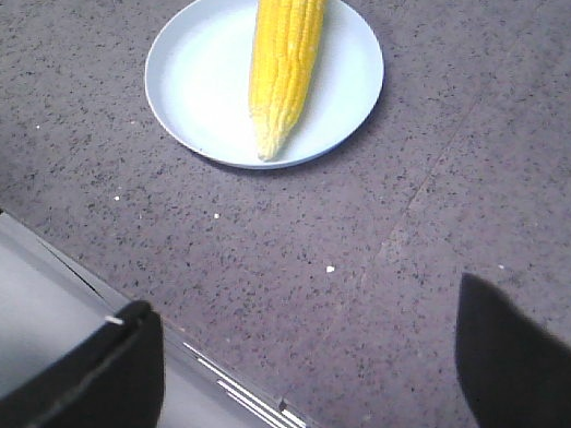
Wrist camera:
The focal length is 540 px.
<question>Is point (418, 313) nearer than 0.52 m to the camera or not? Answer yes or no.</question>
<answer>yes</answer>
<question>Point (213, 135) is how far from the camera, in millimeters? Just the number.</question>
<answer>402</answer>
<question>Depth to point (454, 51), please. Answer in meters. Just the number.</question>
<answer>0.434</answer>
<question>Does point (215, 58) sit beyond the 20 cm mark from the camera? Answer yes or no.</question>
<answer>yes</answer>
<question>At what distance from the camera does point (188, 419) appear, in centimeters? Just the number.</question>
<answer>106.7</answer>
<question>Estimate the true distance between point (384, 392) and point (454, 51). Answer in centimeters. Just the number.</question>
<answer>27.6</answer>
